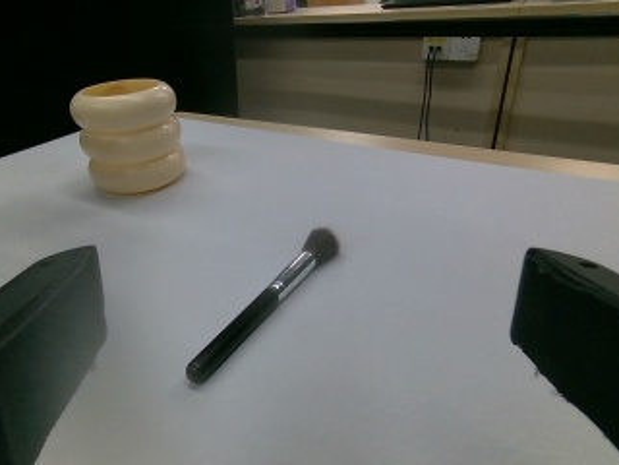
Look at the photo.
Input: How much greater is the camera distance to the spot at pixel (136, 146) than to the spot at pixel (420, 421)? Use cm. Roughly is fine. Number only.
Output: 19
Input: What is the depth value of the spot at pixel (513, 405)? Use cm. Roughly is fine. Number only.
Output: 20
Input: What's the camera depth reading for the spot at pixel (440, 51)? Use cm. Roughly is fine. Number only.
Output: 142
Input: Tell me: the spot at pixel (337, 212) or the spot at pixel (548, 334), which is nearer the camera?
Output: spot at pixel (548, 334)
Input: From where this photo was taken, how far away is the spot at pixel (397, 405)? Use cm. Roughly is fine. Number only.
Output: 20
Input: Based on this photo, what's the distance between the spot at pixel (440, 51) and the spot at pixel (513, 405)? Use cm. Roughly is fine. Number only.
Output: 143
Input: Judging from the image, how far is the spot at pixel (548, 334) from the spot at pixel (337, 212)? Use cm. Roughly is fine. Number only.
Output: 29
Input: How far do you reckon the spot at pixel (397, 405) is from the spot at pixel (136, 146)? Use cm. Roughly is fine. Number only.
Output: 32
